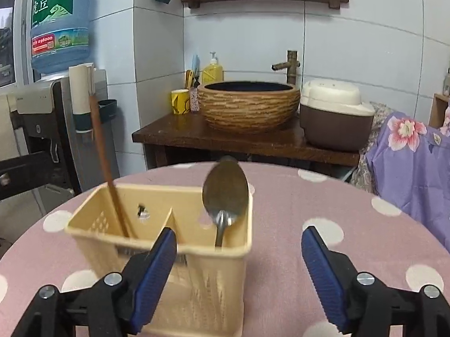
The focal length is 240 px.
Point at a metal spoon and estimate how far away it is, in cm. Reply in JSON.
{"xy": [225, 194], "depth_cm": 19.2}
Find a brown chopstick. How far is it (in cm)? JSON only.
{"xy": [102, 155], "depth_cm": 20.1}
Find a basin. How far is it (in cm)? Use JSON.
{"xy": [249, 106], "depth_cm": 74.4}
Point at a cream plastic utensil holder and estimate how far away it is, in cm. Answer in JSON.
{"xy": [183, 269], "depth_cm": 15.2}
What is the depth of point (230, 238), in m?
0.207
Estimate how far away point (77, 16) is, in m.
0.626
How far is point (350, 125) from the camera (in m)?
0.623
